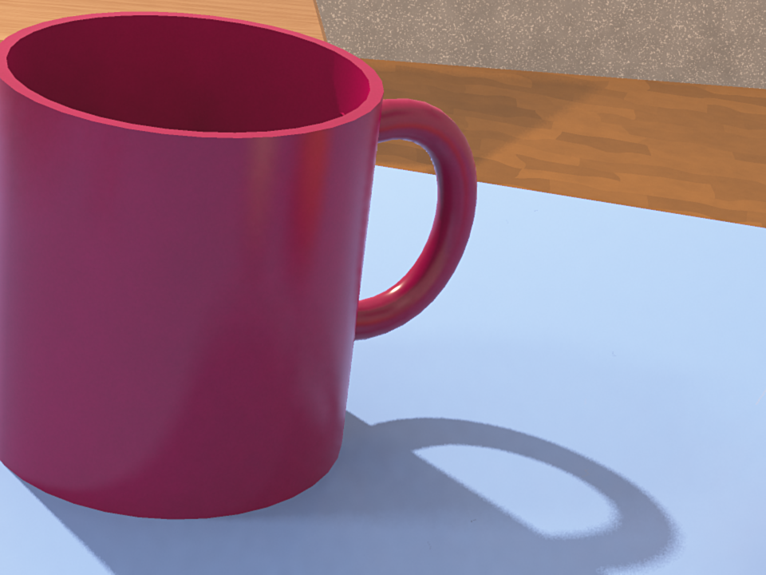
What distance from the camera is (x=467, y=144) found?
0.435 metres

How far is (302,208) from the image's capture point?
0.372 meters

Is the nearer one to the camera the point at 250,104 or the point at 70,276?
the point at 70,276

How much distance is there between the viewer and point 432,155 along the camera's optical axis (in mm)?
433

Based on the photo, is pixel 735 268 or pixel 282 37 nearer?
pixel 282 37

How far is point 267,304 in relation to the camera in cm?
37.7

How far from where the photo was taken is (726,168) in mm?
3124

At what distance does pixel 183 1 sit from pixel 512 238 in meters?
1.534

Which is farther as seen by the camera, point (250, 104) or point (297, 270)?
point (250, 104)

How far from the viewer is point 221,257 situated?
36.7 cm

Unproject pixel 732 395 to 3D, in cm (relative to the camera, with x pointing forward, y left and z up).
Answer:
(47.8, -9.4, -2.9)

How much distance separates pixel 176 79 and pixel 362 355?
0.091m

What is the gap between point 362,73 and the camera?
40.6 centimetres

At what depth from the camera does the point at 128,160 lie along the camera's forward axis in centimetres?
35.7

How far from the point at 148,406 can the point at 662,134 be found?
294.2 centimetres

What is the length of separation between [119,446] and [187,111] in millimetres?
95

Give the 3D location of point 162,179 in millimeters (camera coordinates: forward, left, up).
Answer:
(358, 44, 22)
